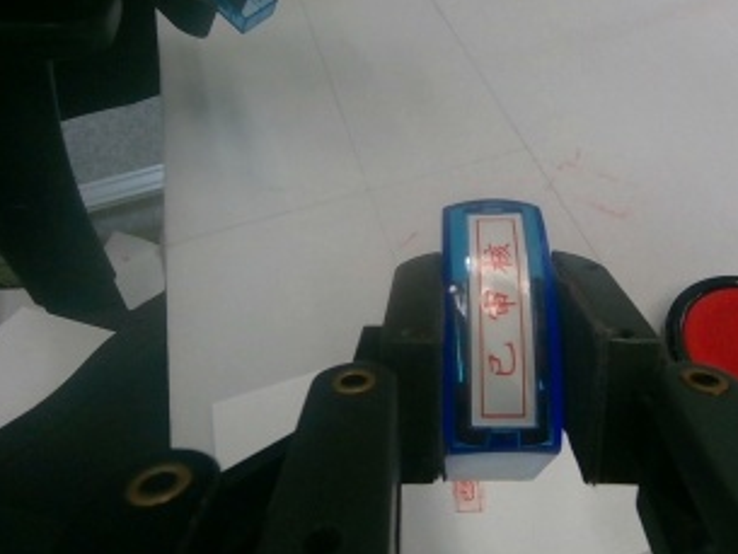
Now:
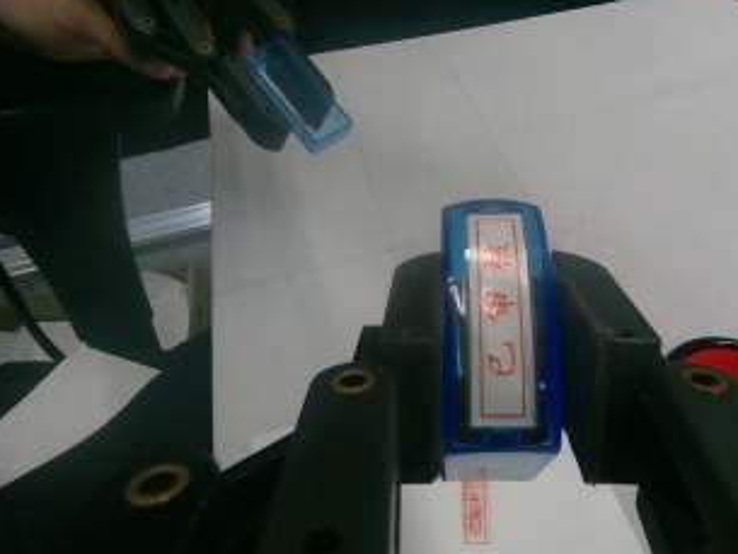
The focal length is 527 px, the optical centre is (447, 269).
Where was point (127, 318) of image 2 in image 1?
[86, 279]
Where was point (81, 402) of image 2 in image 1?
[23, 369]
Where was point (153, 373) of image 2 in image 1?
[107, 335]
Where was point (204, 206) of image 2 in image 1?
hidden
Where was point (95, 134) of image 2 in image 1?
[22, 67]
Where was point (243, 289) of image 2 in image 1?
[201, 238]
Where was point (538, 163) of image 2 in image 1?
[528, 93]
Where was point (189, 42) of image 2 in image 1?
out of view
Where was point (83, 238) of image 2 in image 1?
[25, 190]
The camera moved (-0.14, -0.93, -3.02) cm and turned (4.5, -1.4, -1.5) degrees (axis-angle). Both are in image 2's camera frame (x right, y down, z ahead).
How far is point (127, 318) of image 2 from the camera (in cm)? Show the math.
In image 1: (86, 279)
Lens distortion: small
With the camera's turn undone = (86, 279) rotated by (-4.5, 1.4, 1.5) degrees = (103, 311)
Parallax in x = 103 - 127 = -24 px
Pixels from centre = 103 - 447 = -344 px
Depth = (focal length * move right - pixels from centre * move ahead) / parallax = (527 * (-0.14) - (-344) * (-3.02)) / (-24) = (-73.78 - 1038.88) / (-24) = -1112.66 / (-24) = 46.4 cm
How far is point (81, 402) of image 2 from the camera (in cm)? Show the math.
In image 1: (23, 369)
Lens distortion: small
With the camera's turn undone = (23, 369) rotated by (-4.5, 1.4, 1.5) degrees = (34, 399)
Parallax in x = 34 - 81 = -47 px
Pixels from centre = 34 - 447 = -413 px
Depth = (focal length * move right - pixels from centre * move ahead) / parallax = (527 * (-0.14) - (-413) * (-3.02)) / (-47) = (-73.78 - 1247.26) / (-47) = -1321.04 / (-47) = 28.1 cm
